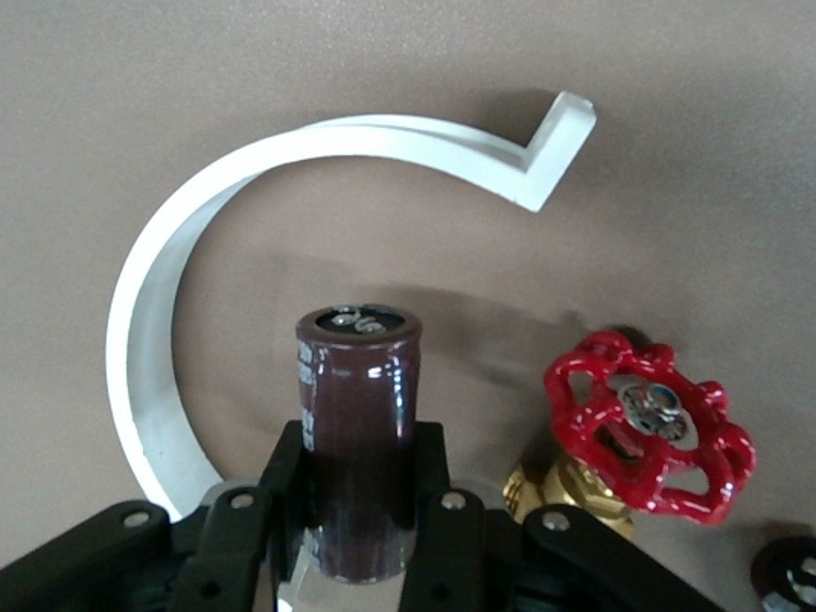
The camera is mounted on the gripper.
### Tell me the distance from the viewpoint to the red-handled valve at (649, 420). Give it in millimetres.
140 millimetres

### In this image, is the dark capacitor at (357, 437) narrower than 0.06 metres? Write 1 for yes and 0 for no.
1

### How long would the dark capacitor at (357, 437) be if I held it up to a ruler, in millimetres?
65 millimetres

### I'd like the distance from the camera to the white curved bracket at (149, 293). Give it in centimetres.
17.5 centimetres

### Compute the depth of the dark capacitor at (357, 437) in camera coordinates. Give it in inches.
5.2 inches

